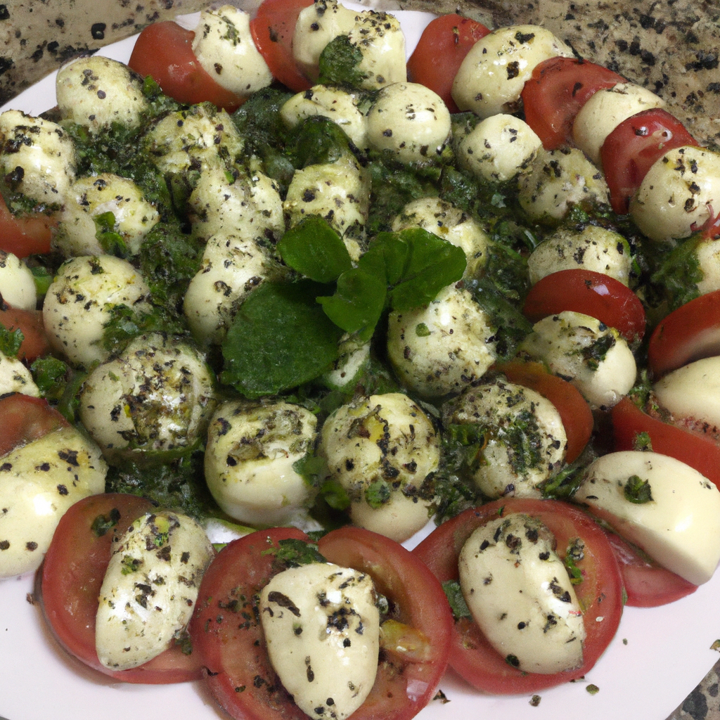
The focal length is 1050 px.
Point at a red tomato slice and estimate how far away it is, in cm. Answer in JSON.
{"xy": [588, 592], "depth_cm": 29.0}
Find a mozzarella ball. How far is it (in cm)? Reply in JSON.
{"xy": [383, 461], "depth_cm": 30.1}
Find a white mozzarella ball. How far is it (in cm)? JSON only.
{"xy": [522, 595], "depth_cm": 28.2}
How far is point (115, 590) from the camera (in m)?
0.277
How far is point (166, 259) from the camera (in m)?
0.338
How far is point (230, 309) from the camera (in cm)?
32.3
